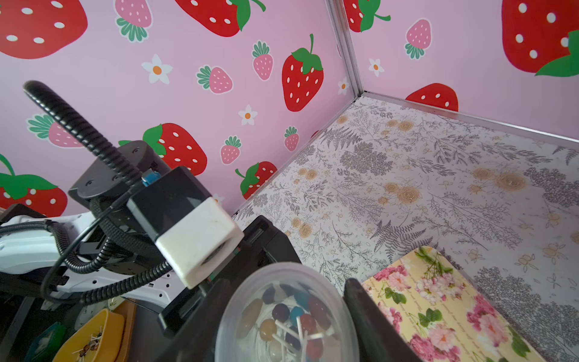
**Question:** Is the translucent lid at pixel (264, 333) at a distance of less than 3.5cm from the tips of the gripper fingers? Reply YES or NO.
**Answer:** YES

